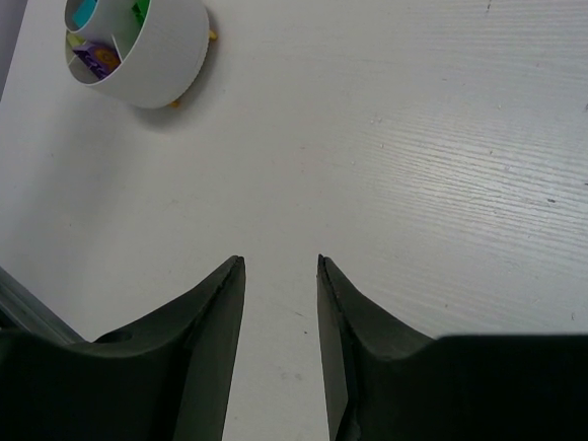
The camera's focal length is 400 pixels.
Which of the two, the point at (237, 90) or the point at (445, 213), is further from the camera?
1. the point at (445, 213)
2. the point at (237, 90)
2

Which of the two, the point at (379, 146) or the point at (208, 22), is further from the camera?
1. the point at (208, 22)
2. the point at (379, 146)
1

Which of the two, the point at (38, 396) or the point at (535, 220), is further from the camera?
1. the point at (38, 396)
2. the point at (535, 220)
2

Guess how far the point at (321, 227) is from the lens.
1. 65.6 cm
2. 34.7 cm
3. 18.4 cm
2

